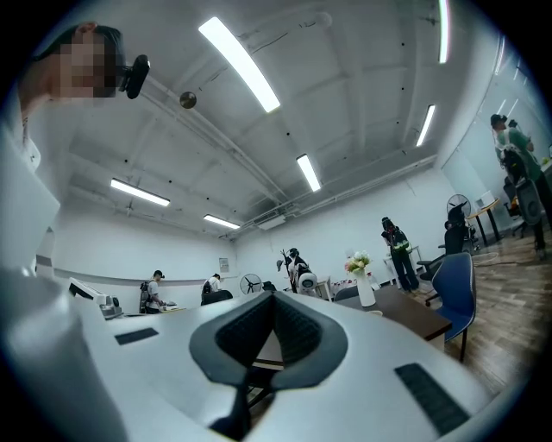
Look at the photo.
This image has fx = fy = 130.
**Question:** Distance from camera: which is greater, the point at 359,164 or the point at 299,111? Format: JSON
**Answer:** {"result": "point at 359,164"}

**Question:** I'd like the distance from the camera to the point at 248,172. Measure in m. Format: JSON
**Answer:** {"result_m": 2.76}

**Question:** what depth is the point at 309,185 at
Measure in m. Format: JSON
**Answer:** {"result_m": 3.95}

